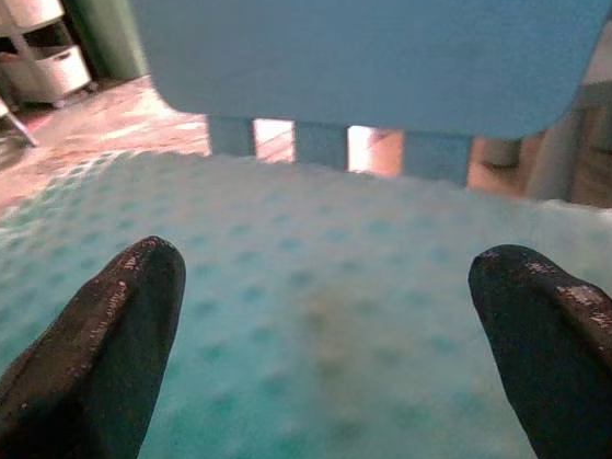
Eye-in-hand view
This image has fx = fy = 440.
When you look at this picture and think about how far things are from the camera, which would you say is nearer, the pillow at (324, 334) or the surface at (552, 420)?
the surface at (552, 420)

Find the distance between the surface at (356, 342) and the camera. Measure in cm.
14.6 cm

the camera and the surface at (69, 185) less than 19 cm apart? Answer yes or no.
no

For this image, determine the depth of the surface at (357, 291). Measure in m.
0.163 m

